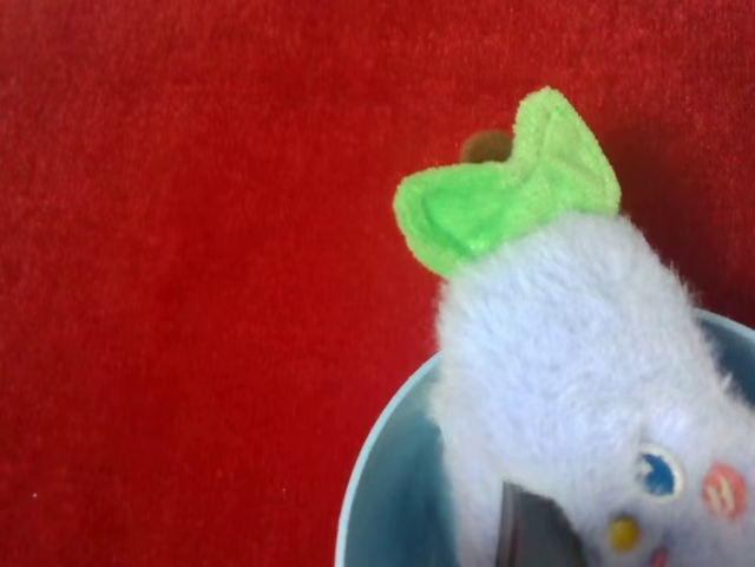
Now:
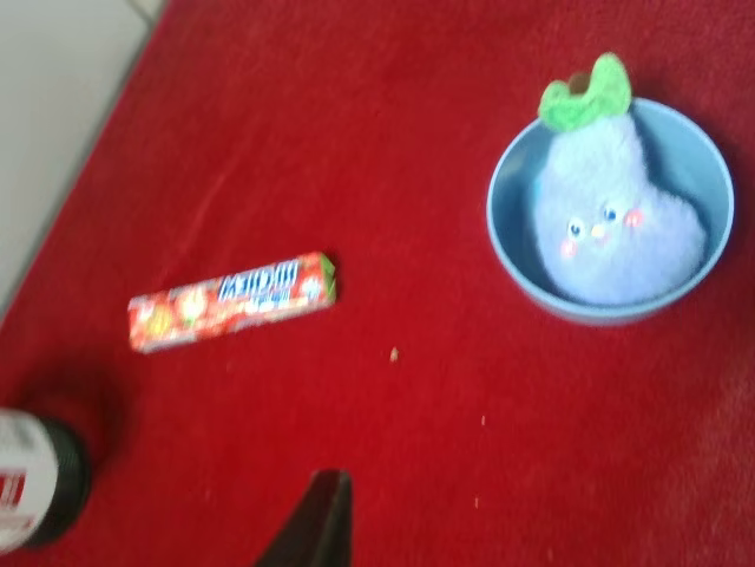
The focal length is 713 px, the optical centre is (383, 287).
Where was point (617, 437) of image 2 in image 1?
out of view
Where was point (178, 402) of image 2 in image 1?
out of view
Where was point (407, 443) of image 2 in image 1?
out of view
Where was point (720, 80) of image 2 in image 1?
out of view
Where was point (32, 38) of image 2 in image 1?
out of view
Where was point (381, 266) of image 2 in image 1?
out of view
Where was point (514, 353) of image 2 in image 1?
out of view
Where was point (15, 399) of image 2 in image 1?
out of view
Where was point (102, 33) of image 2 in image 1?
out of view
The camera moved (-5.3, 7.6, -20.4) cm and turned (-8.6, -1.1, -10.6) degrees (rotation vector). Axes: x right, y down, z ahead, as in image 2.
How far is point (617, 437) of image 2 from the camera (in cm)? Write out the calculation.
In image 1: out of view, so can't triangulate
Estimated depth ≈ 38.1 cm
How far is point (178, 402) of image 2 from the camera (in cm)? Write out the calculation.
In image 1: out of view, so can't triangulate
Estimated depth ≈ 43.4 cm
